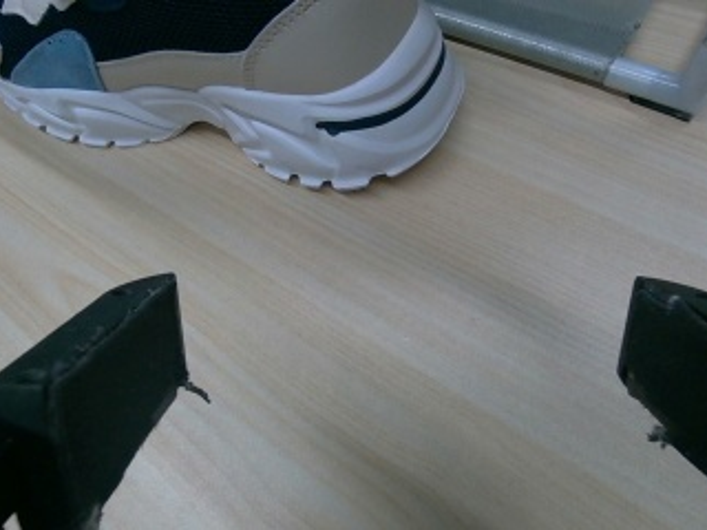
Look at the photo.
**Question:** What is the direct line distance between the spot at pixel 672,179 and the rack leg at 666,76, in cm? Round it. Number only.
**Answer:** 4

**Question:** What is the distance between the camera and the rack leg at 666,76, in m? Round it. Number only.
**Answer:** 0.18

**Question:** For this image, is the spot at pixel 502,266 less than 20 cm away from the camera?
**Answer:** yes

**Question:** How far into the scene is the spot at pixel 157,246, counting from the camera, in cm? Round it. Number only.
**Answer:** 19

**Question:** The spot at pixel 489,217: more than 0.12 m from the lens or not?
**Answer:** yes

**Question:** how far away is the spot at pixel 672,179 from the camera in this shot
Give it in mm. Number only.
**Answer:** 169

